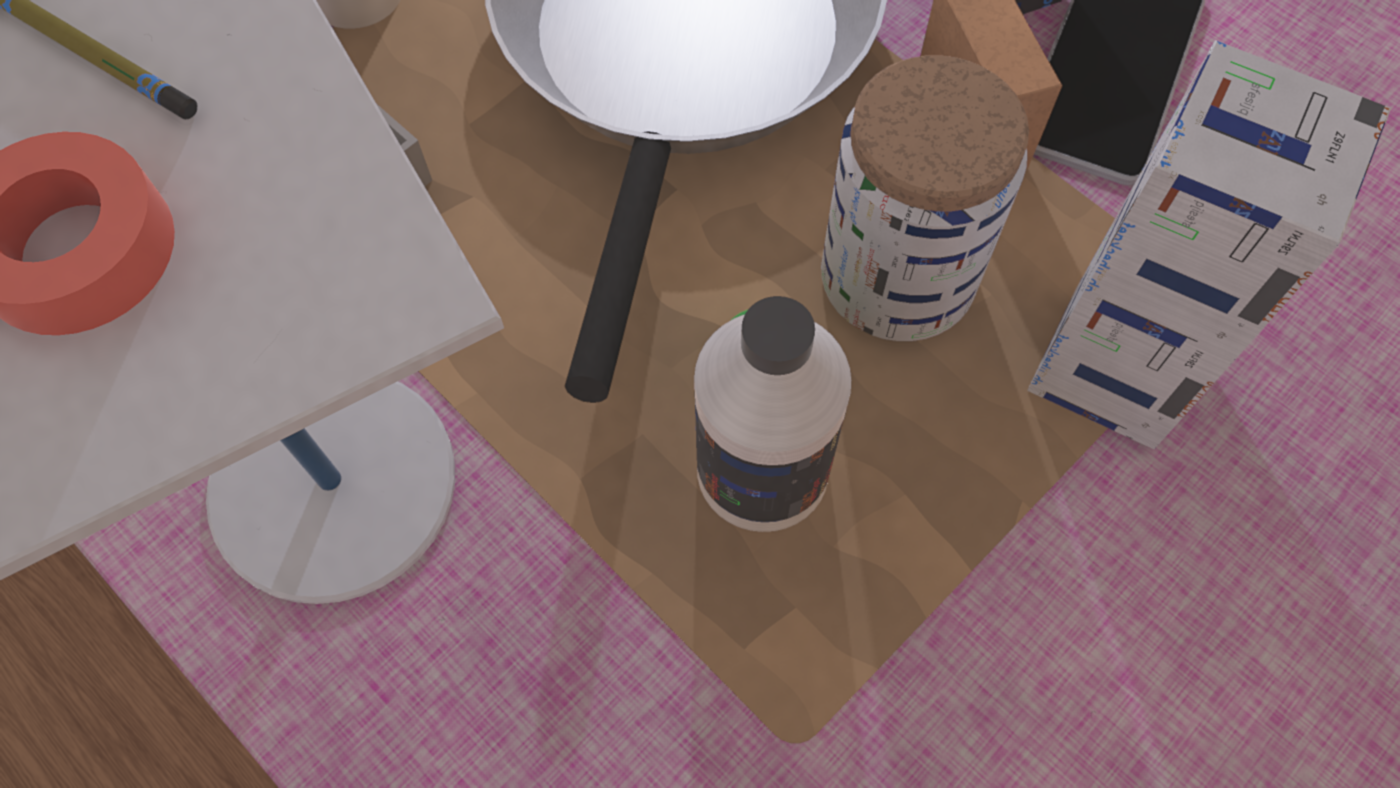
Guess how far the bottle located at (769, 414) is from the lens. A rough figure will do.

about 0.50m

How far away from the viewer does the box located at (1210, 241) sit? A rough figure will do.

about 0.48m

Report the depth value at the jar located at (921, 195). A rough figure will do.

about 0.53m

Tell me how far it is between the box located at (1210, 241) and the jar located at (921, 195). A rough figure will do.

about 0.12m

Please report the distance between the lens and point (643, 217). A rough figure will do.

about 0.63m

